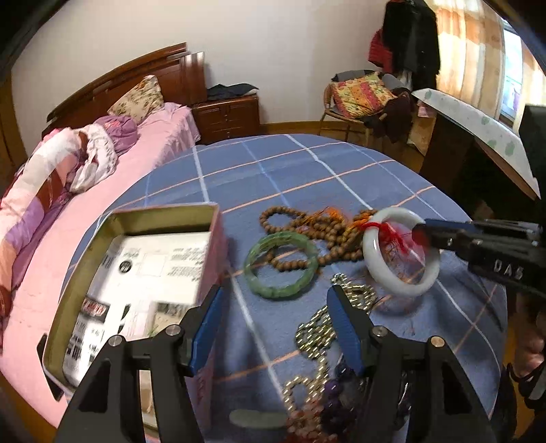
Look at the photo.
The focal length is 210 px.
By my estimate, the open pink tin box near (x=163, y=212) is 19.7 cm from the camera.
Looking at the red tassel near (x=389, y=232) and the pink bed near (x=126, y=171), the one further back is the pink bed.
In this photo, of the cushion near (x=361, y=91) and the blue checked tablecloth near (x=307, y=163), the one closer to the camera is the blue checked tablecloth.
Of the surface at (x=203, y=292) and the surface at (x=118, y=129), the shallower in depth is the surface at (x=203, y=292).
